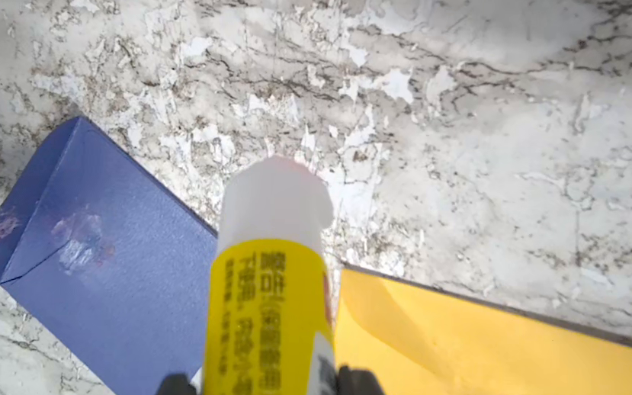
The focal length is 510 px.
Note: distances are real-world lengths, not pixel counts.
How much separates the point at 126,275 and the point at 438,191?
15.0 centimetres

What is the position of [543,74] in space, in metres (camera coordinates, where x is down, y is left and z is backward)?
(-0.040, -0.076, -0.181)

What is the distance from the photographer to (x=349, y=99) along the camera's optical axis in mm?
197

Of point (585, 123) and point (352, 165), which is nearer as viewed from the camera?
point (585, 123)

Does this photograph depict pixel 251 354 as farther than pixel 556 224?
No

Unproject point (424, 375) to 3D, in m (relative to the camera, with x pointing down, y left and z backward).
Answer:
(0.065, -0.042, -0.226)

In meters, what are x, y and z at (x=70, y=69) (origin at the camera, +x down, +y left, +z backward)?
(-0.055, 0.114, -0.220)

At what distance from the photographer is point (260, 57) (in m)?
0.199

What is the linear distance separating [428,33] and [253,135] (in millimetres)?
78

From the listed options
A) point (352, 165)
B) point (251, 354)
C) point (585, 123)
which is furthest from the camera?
point (352, 165)

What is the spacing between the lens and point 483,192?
0.651 feet

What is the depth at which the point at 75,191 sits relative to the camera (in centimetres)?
23.9

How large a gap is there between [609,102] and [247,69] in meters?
0.127

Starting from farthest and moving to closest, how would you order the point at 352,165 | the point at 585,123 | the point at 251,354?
1. the point at 352,165
2. the point at 585,123
3. the point at 251,354

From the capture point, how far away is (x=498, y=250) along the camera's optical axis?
0.204 metres

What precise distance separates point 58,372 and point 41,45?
0.165m

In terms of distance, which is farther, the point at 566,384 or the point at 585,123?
the point at 566,384

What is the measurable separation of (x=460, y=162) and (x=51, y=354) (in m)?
0.230

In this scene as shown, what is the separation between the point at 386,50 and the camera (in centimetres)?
18.9

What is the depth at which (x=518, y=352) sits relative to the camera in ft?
0.701

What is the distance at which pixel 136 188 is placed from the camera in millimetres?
231

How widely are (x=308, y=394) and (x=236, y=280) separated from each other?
0.067ft

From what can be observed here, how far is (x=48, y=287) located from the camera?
261 millimetres
